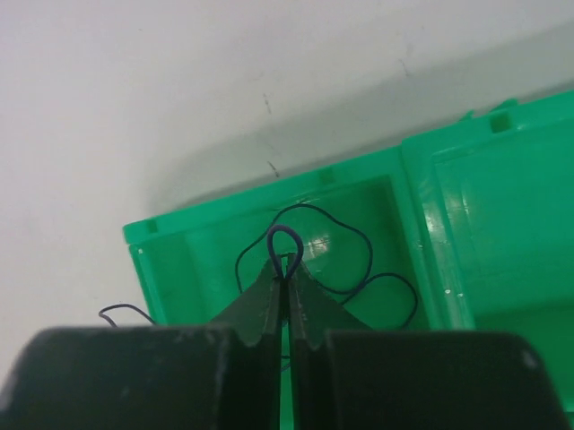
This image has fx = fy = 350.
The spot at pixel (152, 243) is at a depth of 9 in.
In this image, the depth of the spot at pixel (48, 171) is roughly 11 in.
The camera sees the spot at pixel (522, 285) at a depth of 8 in.
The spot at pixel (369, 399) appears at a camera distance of 1 in.
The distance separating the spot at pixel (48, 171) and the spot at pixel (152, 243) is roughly 5 in.
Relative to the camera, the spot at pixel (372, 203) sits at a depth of 8 in.
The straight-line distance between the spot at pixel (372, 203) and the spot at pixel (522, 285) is 4 in.
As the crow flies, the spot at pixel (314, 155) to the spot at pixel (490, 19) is 5 in.
